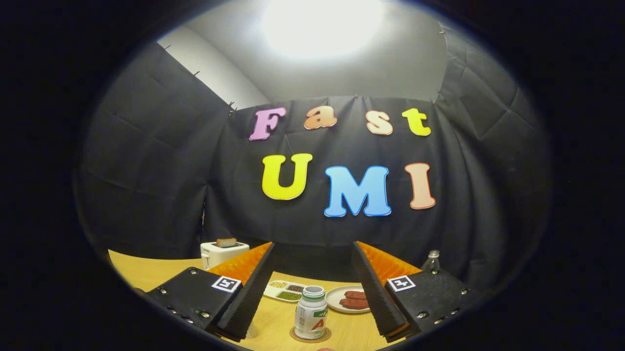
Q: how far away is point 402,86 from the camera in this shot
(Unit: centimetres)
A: Approximately 167.9cm.
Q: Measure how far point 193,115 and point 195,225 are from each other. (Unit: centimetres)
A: The distance is about 100.2cm.
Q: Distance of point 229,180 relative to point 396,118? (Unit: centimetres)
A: That's roughly 129.7cm.
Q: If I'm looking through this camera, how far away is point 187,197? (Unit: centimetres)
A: Close to 89.1cm.
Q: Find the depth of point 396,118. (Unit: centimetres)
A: 93.5cm or so.
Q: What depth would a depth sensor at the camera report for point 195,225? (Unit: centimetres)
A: Depth: 91.1cm.
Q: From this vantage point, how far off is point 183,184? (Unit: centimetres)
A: Looks like 86.6cm.
